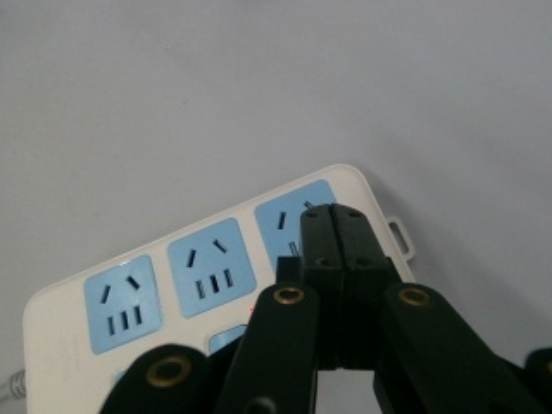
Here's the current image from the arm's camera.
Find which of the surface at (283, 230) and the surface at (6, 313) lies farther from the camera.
The surface at (6, 313)
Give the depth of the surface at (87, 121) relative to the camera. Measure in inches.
About 9.7 inches
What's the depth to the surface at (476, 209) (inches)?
About 6.5 inches
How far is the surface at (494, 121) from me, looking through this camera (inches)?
About 6.9 inches
